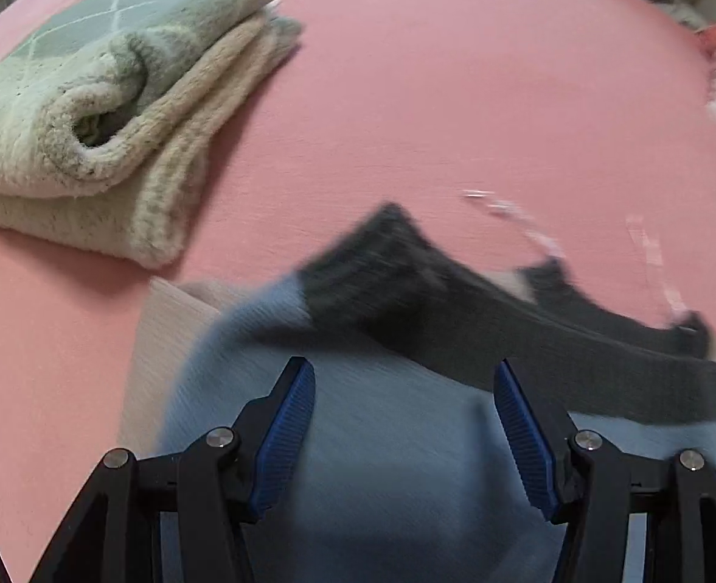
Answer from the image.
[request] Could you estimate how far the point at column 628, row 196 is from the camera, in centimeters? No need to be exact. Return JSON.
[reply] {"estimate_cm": 23}
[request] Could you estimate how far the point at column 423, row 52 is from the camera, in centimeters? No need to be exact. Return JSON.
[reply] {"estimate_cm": 26}
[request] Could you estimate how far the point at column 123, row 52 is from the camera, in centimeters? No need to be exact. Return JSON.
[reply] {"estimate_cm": 12}
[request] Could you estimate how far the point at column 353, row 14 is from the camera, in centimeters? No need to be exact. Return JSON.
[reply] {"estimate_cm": 28}
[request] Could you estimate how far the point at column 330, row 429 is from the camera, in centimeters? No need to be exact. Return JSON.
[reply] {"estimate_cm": 13}
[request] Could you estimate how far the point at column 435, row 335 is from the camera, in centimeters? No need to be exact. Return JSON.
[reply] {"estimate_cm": 15}
